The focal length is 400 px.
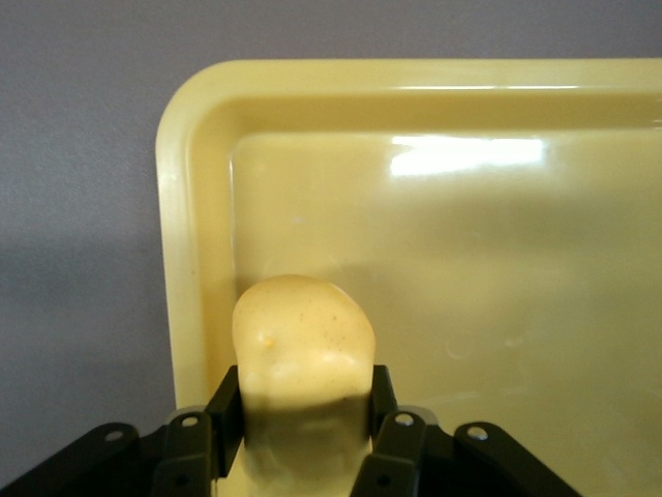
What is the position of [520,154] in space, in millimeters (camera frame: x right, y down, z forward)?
(96, -50, 205)

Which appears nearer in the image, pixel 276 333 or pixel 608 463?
pixel 276 333

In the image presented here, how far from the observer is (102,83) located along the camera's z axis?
0.19 meters

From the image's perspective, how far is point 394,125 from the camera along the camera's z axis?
197mm

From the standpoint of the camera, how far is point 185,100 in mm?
172

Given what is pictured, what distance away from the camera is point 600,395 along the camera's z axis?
22.0 centimetres

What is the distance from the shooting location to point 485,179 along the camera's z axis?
20.6 cm

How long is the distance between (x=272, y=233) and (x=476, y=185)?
0.352 ft

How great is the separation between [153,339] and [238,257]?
62 mm

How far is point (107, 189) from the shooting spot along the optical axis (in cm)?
19.8

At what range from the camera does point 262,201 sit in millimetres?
202

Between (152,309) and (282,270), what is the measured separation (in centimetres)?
7.0

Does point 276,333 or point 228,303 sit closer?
point 276,333

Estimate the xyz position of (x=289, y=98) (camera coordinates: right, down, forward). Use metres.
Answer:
(-0.020, -0.067, 0.175)

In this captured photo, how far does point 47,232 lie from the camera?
199mm

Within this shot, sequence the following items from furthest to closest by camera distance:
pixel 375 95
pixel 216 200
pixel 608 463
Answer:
pixel 608 463 > pixel 216 200 > pixel 375 95

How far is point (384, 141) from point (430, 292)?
0.08 m

